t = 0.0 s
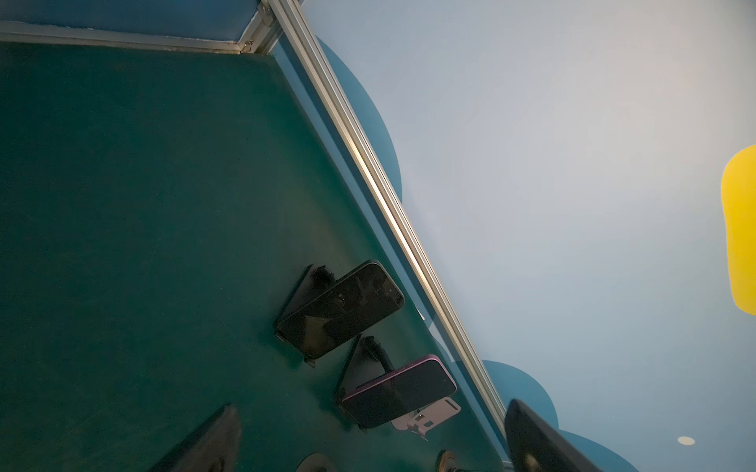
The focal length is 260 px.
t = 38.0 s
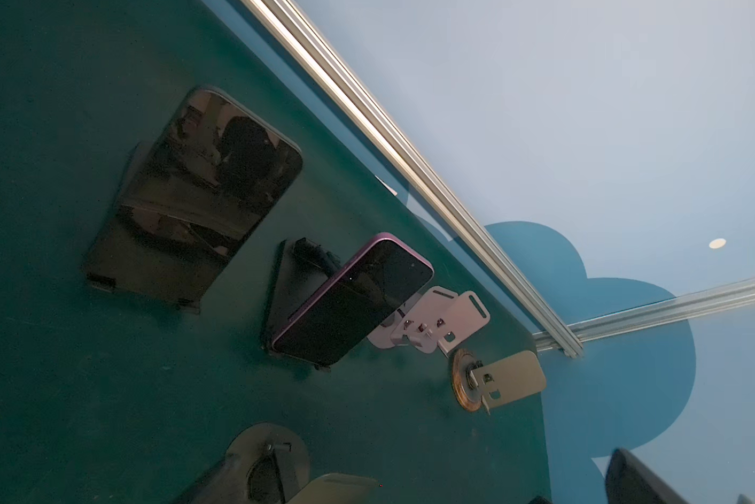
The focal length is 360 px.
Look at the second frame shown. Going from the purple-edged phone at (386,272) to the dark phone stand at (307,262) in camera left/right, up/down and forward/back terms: 9.4 centimetres left, 0.6 centimetres up and 9.3 centimetres forward.
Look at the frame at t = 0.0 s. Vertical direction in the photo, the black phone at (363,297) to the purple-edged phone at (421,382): down.
